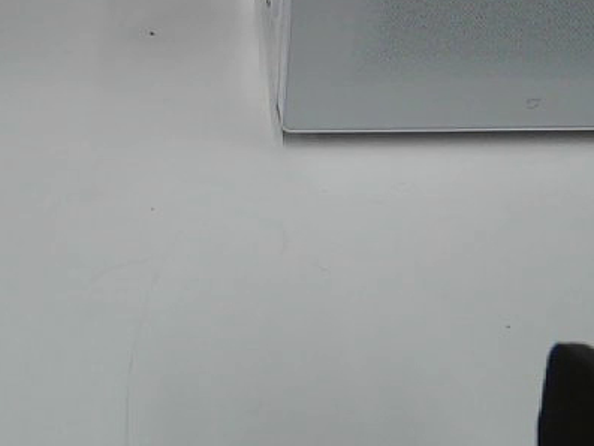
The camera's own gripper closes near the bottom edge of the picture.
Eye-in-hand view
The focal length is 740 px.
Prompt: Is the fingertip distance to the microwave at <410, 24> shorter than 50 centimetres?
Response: yep

